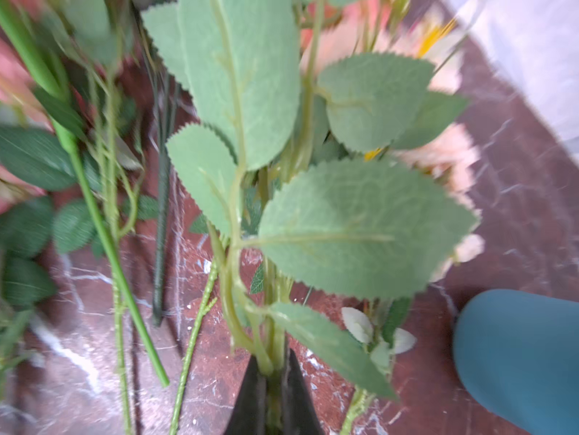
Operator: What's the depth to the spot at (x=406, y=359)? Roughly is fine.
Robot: Around 0.23m
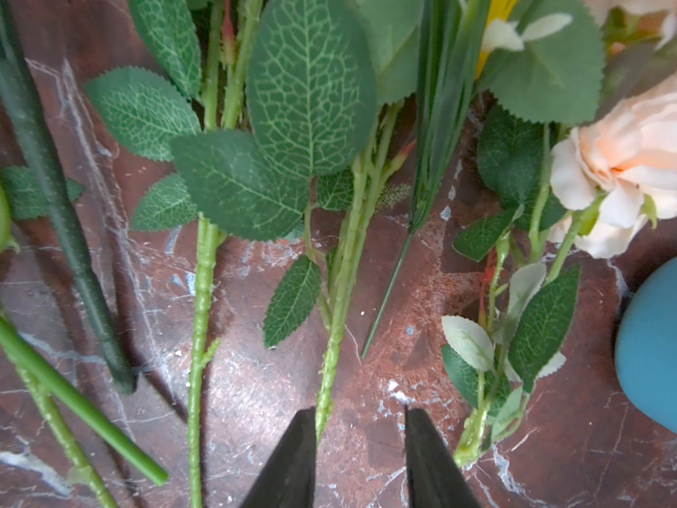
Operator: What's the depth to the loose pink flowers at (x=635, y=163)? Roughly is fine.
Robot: Around 0.10m
